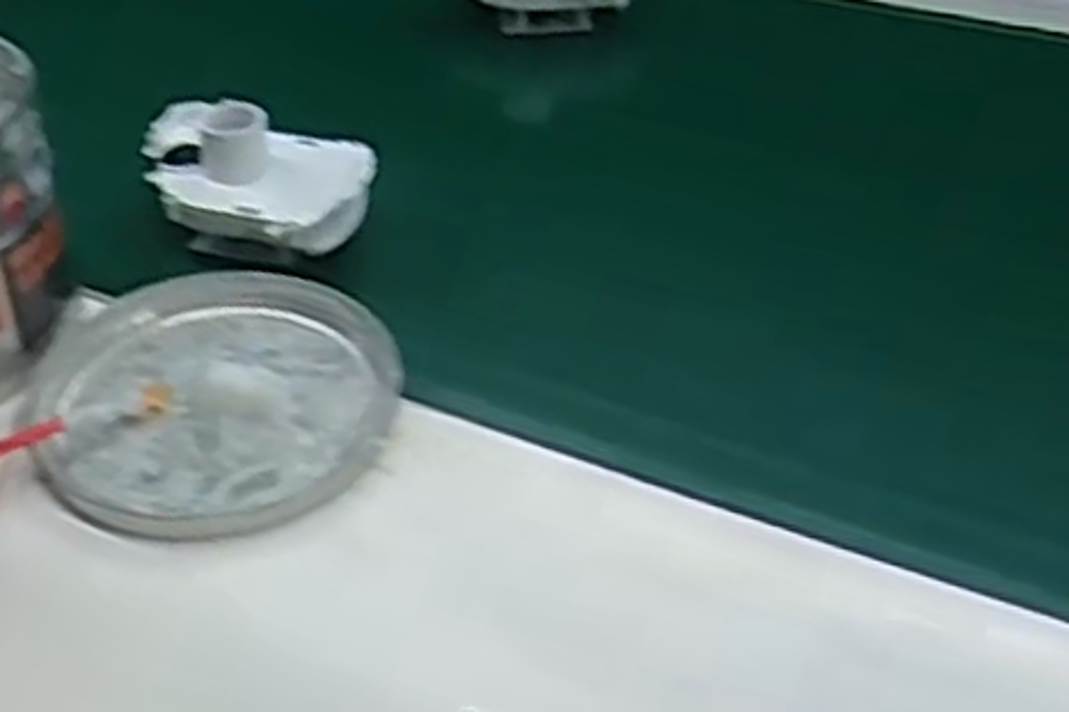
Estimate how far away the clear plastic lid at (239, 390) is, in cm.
50.6
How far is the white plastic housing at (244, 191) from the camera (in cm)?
58.6
